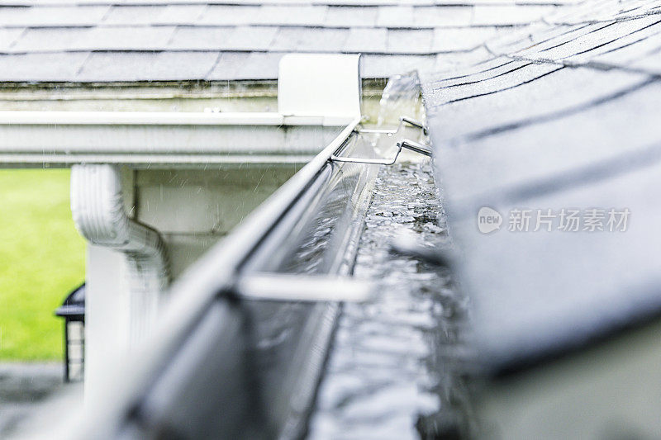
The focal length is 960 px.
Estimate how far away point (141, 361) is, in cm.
66.6
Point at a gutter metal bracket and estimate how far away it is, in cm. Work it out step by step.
Location: (386, 161)
Edge pixels: (330, 159), (430, 148)
Span in pixels = √((430 − 330)² + (159 − 148)²) = 101 px
Actual span ≈ 12.9 cm
Depth = focal length × actual span / span in pixels = 960 × 12.9 / 101 = 122.6 cm
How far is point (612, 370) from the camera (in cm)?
68.9
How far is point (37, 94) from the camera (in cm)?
165.0
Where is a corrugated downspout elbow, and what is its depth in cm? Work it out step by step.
Location: (121, 237)
Edge pixels: (84, 164), (154, 319)
Span in pixels = √((154 − 84)² + (319 − 164)²) = 170 px
Actual span ≈ 27.5 cm
Depth = focal length × actual span / span in pixels = 960 × 27.5 / 170 = 155.3 cm
